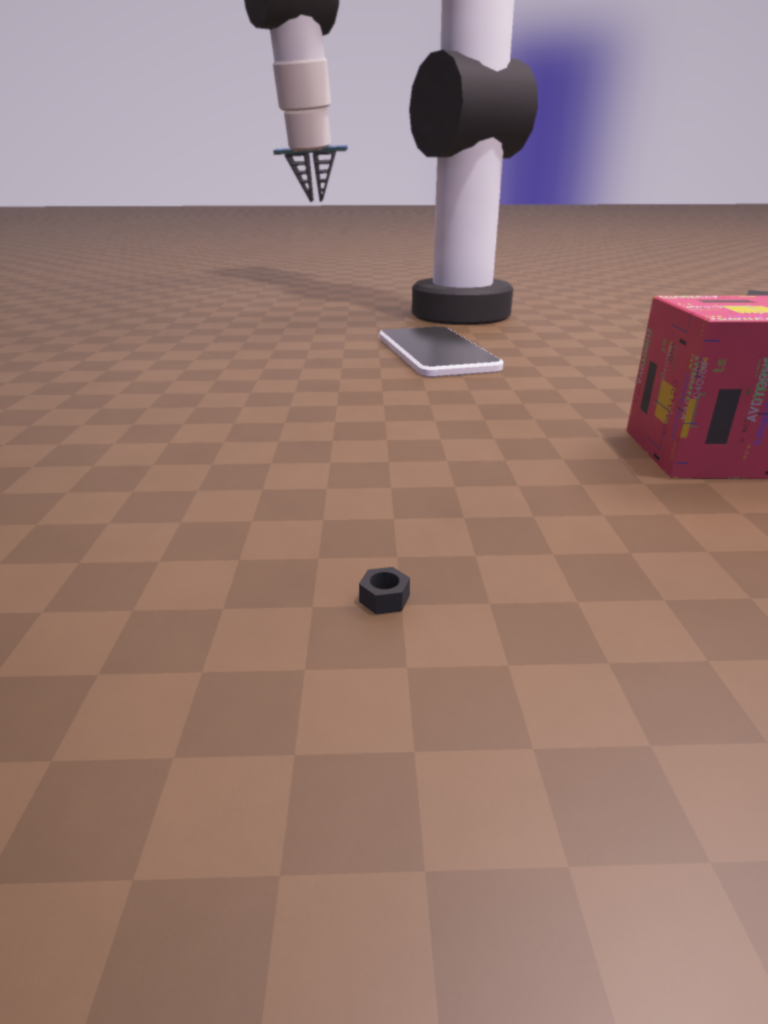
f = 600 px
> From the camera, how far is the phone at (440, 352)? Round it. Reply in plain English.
From the viewpoint of this photo, the phone at (440, 352) is 50 cm away.
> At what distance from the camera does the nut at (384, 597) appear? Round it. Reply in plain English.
Relative to the camera, the nut at (384, 597) sits at a depth of 21 cm.
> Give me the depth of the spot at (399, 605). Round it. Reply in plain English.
The distance from the camera to the spot at (399, 605) is 21 cm.
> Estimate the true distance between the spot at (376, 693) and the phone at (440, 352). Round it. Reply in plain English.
Straight-line distance, the spot at (376, 693) to the phone at (440, 352): 38 cm.
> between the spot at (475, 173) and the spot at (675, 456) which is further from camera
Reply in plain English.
Comparing the spot at (475, 173) with the spot at (675, 456), the object at greater depth is the spot at (475, 173).
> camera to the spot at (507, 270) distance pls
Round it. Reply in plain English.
By my estimate, the spot at (507, 270) is 104 cm from the camera.
